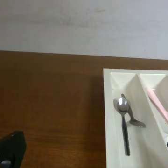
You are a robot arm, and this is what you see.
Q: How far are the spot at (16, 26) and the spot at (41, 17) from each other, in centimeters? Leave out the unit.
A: 12
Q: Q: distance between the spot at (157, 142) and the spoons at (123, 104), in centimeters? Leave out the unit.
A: 12
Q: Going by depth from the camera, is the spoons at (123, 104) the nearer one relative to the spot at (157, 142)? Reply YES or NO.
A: NO
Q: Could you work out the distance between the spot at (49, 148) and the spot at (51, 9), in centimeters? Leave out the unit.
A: 50
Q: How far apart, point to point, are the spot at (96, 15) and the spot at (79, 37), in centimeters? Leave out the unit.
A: 11
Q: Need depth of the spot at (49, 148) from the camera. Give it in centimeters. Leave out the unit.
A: 28
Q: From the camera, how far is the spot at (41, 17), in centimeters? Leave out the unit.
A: 60
